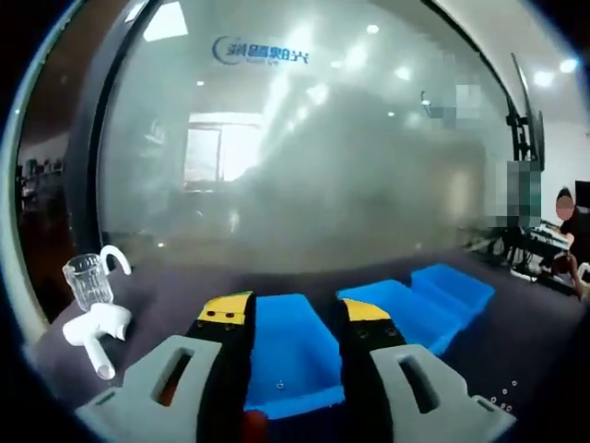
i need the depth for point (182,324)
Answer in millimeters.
215
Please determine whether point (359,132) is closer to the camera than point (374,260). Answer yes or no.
Yes.
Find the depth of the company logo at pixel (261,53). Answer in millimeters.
341
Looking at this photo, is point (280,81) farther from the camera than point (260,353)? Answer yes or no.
Yes.
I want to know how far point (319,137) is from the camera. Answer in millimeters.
420
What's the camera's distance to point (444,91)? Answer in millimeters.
525
